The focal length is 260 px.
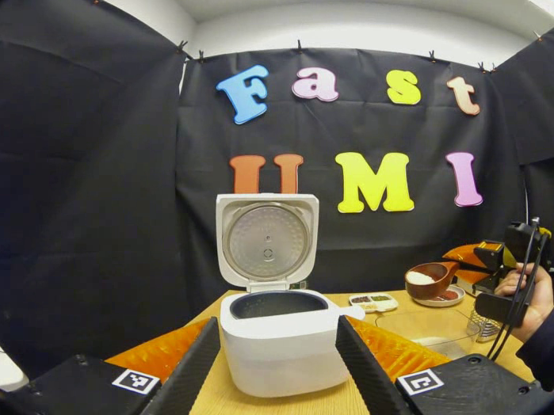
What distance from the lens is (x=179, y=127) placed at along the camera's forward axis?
1.054 m

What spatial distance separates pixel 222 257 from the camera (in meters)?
0.518

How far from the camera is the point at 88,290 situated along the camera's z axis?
2.013ft

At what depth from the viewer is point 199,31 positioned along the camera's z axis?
139.2cm

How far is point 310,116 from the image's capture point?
1.036 metres

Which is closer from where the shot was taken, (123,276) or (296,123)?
(123,276)

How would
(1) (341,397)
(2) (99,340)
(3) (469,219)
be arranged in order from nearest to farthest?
(1) (341,397), (2) (99,340), (3) (469,219)

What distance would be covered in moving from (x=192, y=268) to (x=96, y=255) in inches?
17.32

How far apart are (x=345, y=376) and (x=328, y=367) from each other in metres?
0.055

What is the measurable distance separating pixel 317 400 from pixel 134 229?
830 millimetres

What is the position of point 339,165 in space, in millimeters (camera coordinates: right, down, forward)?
(258, -197, 1013)

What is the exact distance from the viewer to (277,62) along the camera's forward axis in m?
1.067

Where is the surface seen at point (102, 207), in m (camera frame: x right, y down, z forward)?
(-0.589, -0.003, 0.706)

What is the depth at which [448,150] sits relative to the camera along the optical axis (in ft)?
3.030

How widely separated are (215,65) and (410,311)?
1.458 meters

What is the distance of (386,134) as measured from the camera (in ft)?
3.244

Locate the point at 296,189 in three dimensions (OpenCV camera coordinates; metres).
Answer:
(0.077, -0.082, 1.021)

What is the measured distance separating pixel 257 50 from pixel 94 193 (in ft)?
3.797

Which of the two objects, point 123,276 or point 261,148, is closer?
point 123,276

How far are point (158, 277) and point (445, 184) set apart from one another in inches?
50.08

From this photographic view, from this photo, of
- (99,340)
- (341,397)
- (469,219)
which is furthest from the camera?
(469,219)

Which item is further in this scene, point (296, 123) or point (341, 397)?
point (296, 123)

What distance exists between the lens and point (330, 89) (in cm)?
103.1
